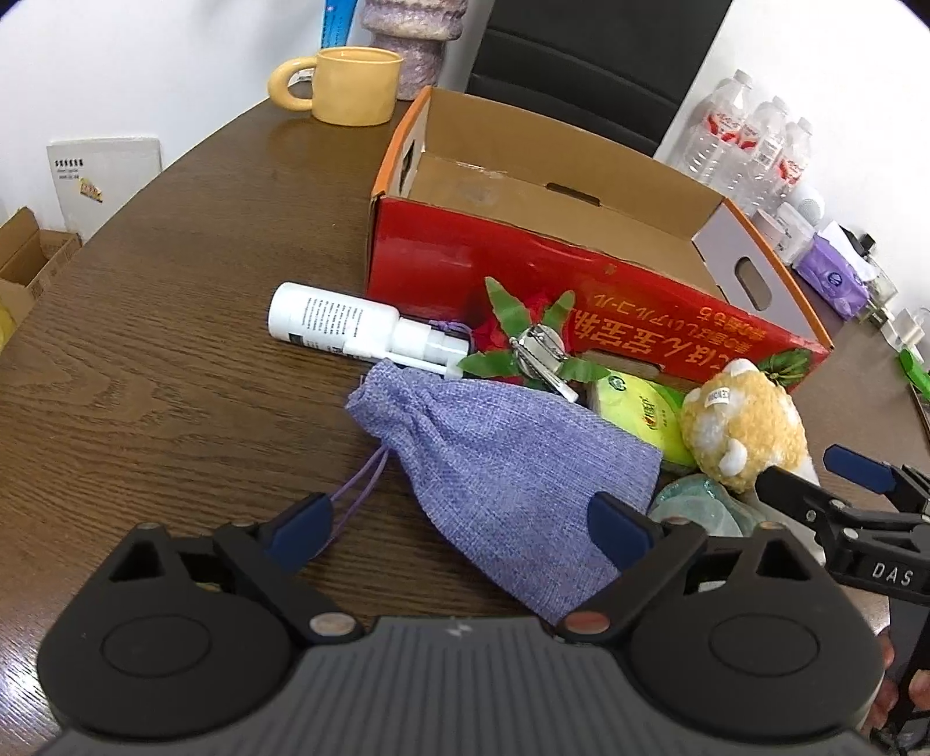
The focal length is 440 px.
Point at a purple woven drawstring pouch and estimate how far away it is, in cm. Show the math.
Location: (505, 466)
Opposite edges: (451, 543), (536, 390)
Span in the image = sqrt((536 - 451)^2 + (543 - 390)^2) = 175 px
Physical span: about 7.2 cm
Depth = focal length * physical span / span in the image = 440 * 7.2 / 175 = 18.1 cm
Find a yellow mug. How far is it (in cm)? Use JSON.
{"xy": [353, 79], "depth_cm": 34.3}
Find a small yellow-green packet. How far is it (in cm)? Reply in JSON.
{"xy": [644, 407], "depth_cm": 21.6}
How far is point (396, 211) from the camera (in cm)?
18.1
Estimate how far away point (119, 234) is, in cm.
22.7
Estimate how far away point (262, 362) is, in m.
0.200
